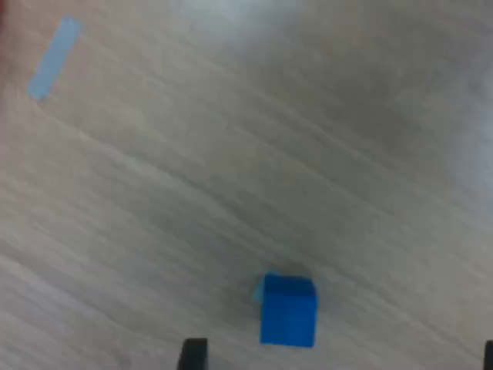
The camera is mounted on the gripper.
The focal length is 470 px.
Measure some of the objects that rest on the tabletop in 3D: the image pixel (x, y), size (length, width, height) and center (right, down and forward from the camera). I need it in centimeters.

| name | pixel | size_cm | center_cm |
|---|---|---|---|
| blue cube | [290, 307] | [2.7, 2.5, 2.6] | [2.0, 6.1, 23.4] |

